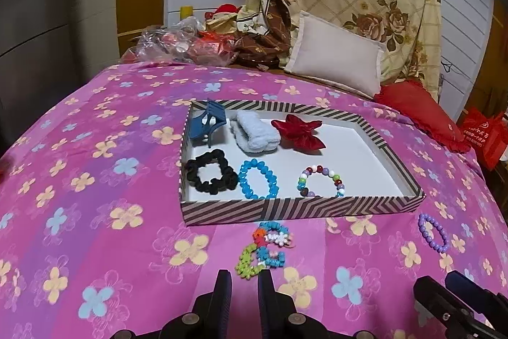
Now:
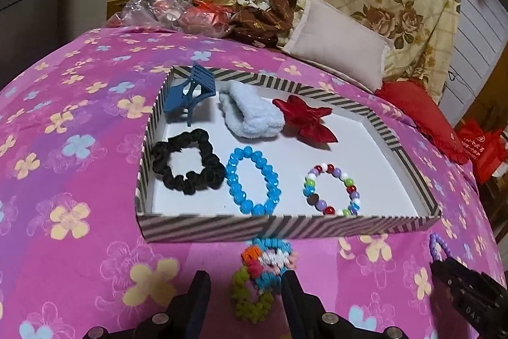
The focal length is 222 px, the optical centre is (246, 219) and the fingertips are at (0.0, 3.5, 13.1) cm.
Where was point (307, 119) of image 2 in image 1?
[300, 133]
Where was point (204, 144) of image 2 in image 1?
[221, 159]
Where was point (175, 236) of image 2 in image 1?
[205, 219]
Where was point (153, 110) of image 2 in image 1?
[183, 138]
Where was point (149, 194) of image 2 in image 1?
[186, 194]
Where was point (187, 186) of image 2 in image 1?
[211, 188]
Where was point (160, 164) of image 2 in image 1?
[192, 175]
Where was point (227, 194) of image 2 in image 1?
[240, 192]
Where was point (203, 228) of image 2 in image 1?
[223, 210]
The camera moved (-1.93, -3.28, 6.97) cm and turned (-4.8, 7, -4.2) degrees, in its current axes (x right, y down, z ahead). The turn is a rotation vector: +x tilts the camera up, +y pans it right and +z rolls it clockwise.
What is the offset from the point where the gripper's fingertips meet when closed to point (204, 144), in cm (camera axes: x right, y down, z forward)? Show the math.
Match in image 1: (221, 159)
Lens distortion: too large to triangulate
Estimated depth ≈ 18.4 cm
Right of the camera ≈ -3.7 cm
Down from the camera ≈ -6.6 cm
Offset = (right, down, depth) - fingertips = (-3.7, -6.6, 18.4) - (0.0, 3.5, 13.1) = (-3.7, -10.1, 5.3) cm
Between the fingers? no
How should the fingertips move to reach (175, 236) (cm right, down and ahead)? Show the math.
Match in image 1: (205, 219)
Lens distortion: small
Without the rotation = (205, 219) rotated by (4.8, -7, 4.2) degrees = (177, 196)
Parallax in y = 196 - 236 = -40 px
Pixels from centre = 196 - 219 = -23 px
Depth = (focal length · move down - pixels from centre · move ahead) / parallax = (222 · (-3.28) - (-23) · 6.97) / (-40) = (-728.16 - (-160.31)) / (-40) = -567.85 / (-40) = 14.2 cm
Right of the camera ≈ -4.7 cm
Down from the camera ≈ 1.2 cm
Offset = (right, down, depth) - fingertips = (-4.7, 1.2, 14.2) - (0.0, 3.5, 13.1) = (-4.7, -2.3, 1.1) cm
Between the fingers? no
